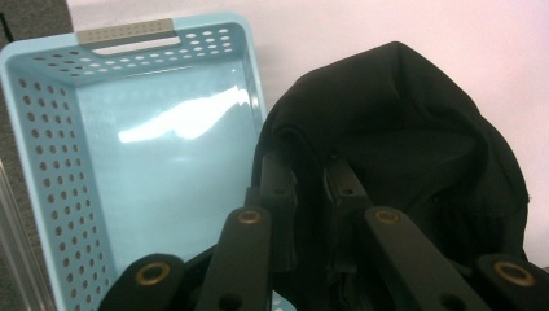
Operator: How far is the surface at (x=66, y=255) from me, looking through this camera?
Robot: Estimated at 25.4 centimetres.
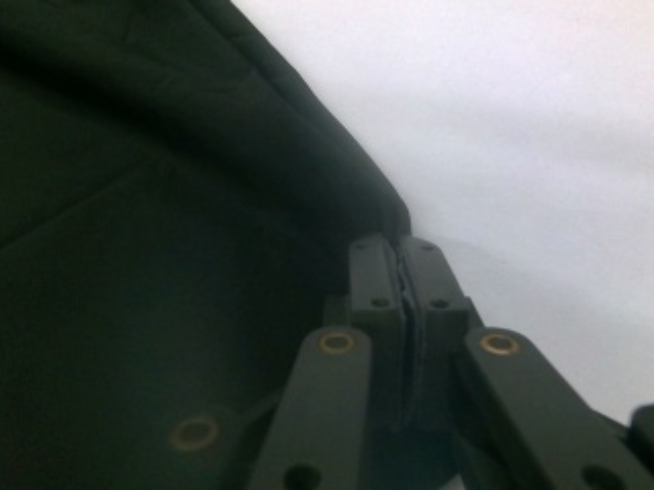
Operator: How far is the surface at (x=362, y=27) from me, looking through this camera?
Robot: Estimated at 16.2 centimetres.
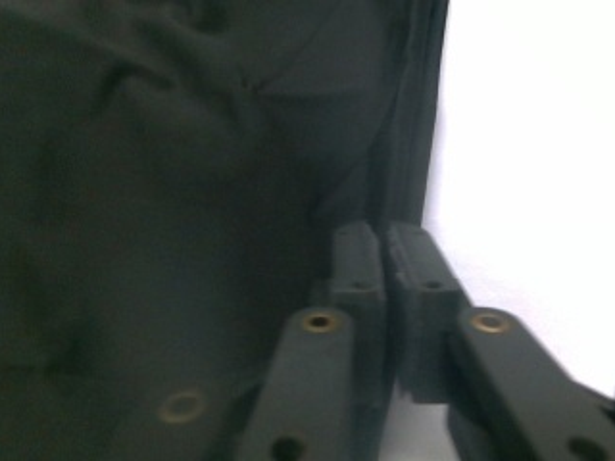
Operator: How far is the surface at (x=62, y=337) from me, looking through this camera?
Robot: Estimated at 13.7 centimetres.
